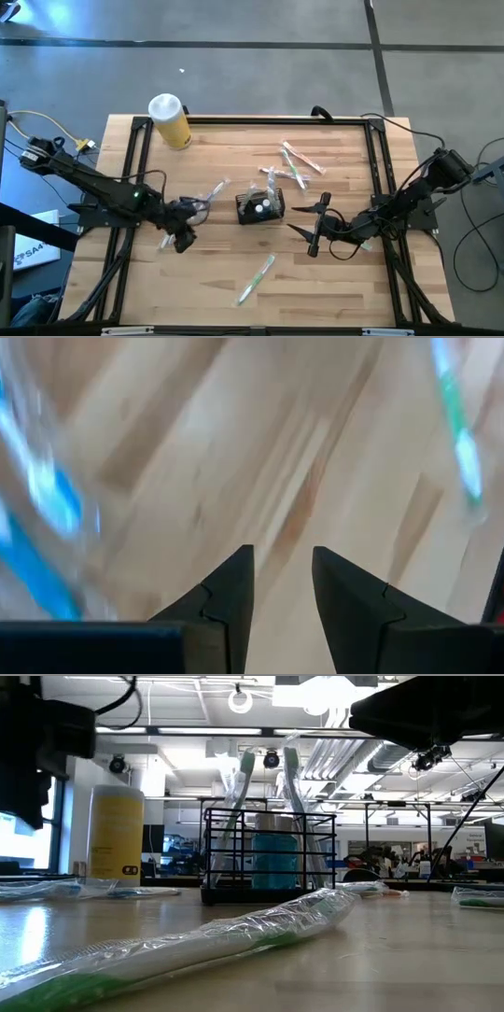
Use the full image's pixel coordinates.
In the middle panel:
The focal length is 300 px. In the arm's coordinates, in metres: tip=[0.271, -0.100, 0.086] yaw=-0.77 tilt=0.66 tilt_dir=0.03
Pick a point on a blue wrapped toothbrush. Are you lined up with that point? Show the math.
Blue wrapped toothbrush: at (32, 560)
Spot straight below the gripper: (208, 554)
Gap right in the picture ≈ -0.086 m
Gap up in the picture ≈ -0.001 m
Picture right, in the arm's axes = (cos(yaw), sin(yaw)) = (cos(-0.77), sin(-0.77)) = (0.718, -0.696)
Picture up, in the arm's axes = (-sin(yaw), cos(yaw)) = (0.696, 0.718)
Move = gap right * picture right + gap up * picture up = -0.086 * (0.718, -0.696) + (-0.001) * (0.696, 0.718) = (-0.062, 0.059) m
Target = tip + move = (0.271, -0.100) + (-0.062, 0.059) = (0.209, -0.041) m
Distance to move = sqrt((-0.062)^2 + 0.059^2) = 0.086 m
Lined up (within 0.02 m)? 0.086 >= 0.02, so no
